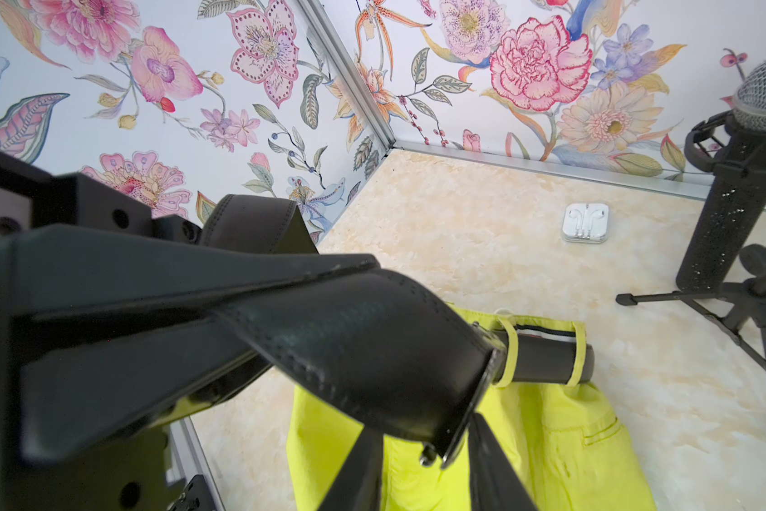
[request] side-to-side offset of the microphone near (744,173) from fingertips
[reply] 23.3 centimetres right
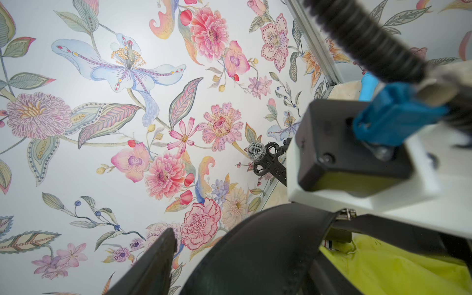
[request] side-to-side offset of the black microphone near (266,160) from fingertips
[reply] 8.5 centimetres right
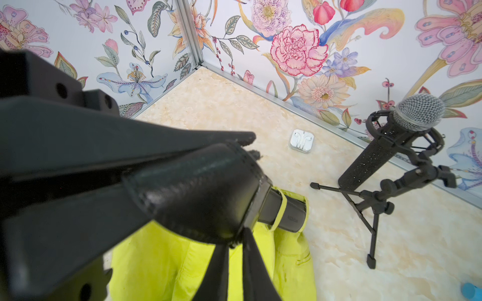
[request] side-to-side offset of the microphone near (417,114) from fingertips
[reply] 25.4 centimetres right
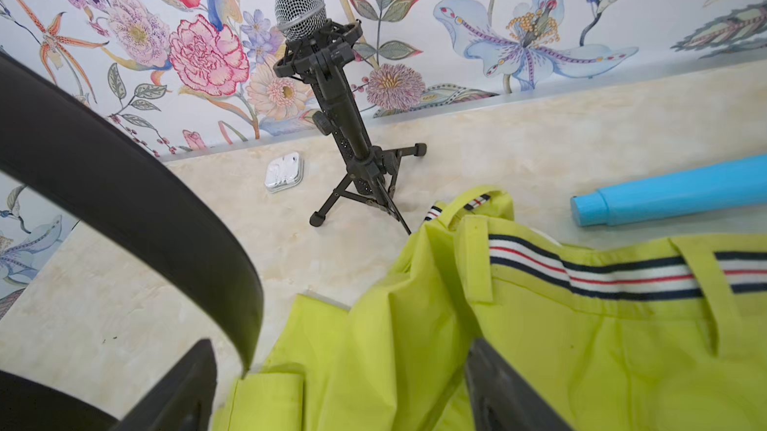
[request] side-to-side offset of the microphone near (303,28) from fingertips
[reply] 3.7 centimetres left
